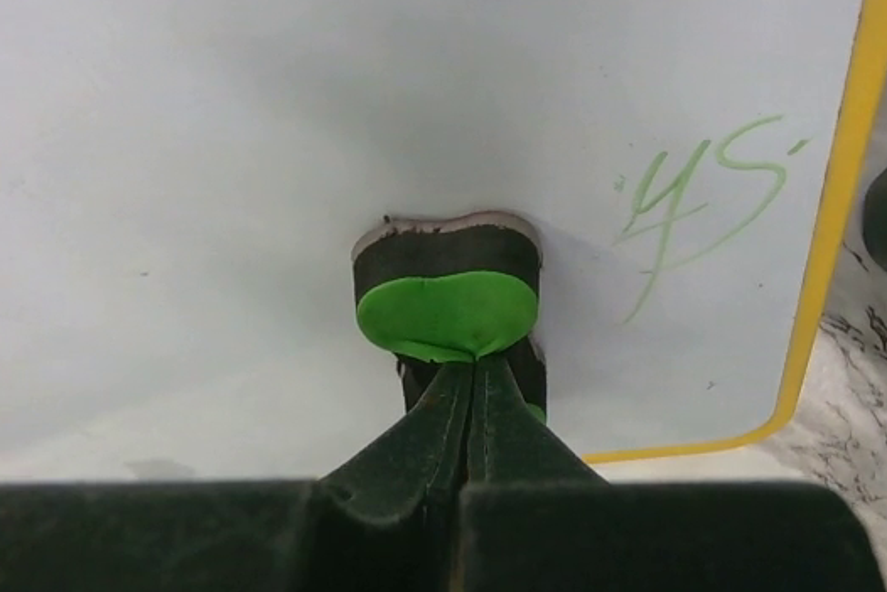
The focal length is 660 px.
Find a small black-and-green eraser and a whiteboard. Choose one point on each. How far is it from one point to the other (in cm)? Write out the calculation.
Small black-and-green eraser: at (446, 290), depth ≈ 13.4 cm
Whiteboard: at (225, 68), depth ≈ 11.5 cm
Offset across the image ≈ 5.4 cm
Depth offset = 13.4 − 11.5 = 1.9 cm
Total distance = √(offset across the image² + depth offset²) = √(5.4² + 1.9²) = 5.7 cm
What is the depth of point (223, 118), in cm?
12.2
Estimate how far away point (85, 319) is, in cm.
16.1
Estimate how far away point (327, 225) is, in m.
0.14
